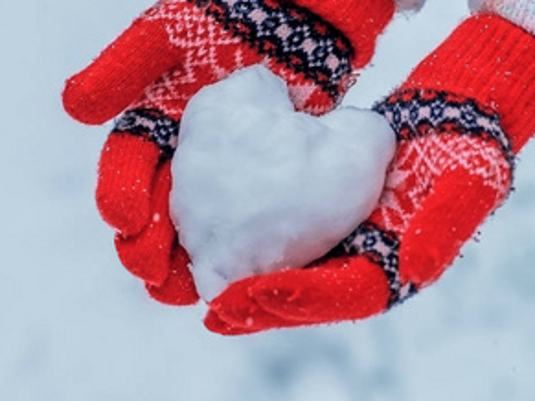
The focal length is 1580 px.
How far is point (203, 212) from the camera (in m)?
0.705
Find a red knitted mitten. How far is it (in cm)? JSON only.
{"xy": [203, 52], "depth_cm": 75.6}
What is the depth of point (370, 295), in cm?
66.6
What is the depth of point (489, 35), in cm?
75.8
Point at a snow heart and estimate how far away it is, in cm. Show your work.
Location: (271, 179)
Edges: (175, 223), (387, 124)
Span in the image = √((387 - 175)² + (223 - 124)²) = 234 px
Actual span ≈ 10.5 cm
Depth = focal length · actual span / span in the image = 1580 · 10.5 / 234 = 70.9 cm
